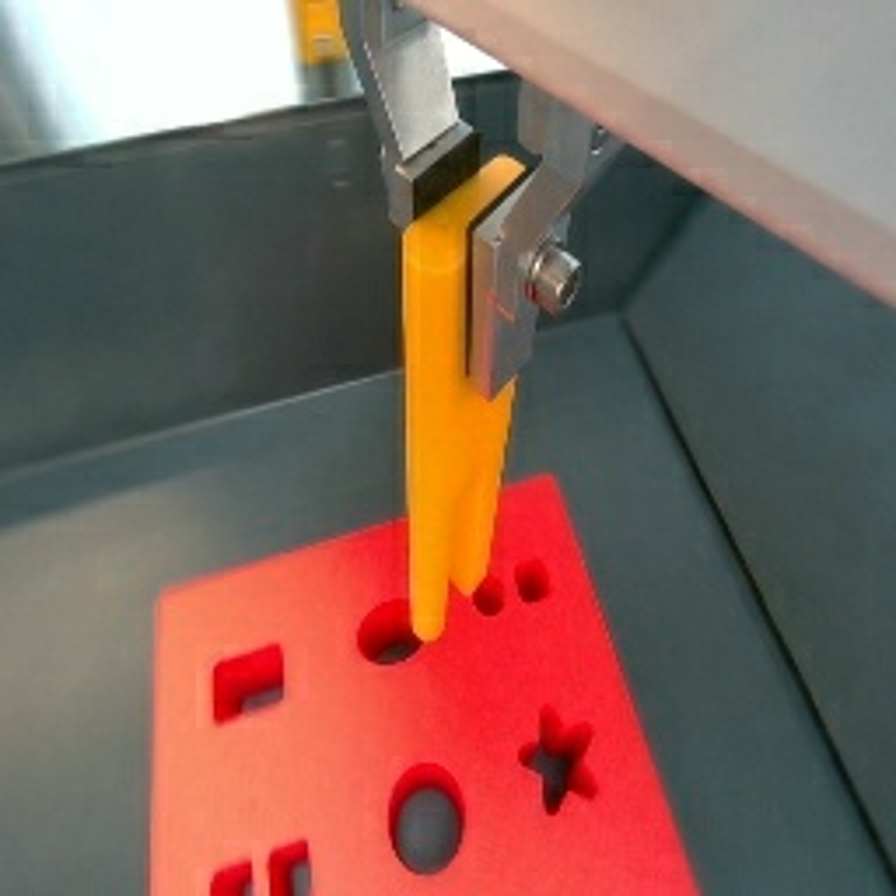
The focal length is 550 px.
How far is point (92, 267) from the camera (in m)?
0.329
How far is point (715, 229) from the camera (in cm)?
40.4
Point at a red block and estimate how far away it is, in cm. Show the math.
Position in the image: (285, 743)
Edge pixels: (155, 686), (624, 686)
Apparent size = 624 - 155 = 469 px
True size ≈ 23.5 cm
Distance = focal length × true size / apparent size = 550 × 23.5 / 469 = 27.6 cm
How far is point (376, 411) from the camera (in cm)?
40.9
